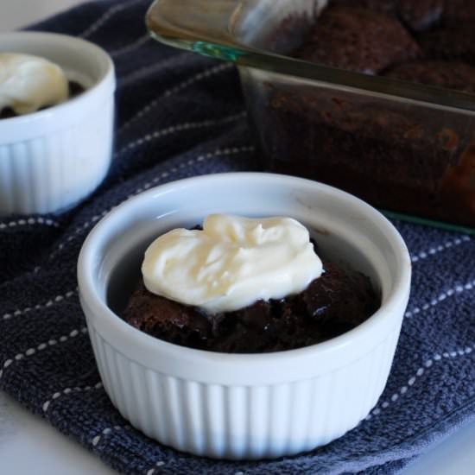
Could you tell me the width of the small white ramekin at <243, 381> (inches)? 3.5 inches
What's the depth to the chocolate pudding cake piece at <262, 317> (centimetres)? 39.8 centimetres
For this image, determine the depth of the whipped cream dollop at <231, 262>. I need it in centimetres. 40.1 centimetres
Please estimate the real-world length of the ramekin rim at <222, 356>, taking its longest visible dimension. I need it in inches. 3.7 inches
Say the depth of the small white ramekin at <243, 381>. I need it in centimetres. 37.8 centimetres
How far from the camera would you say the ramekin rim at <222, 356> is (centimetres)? 37.7 centimetres
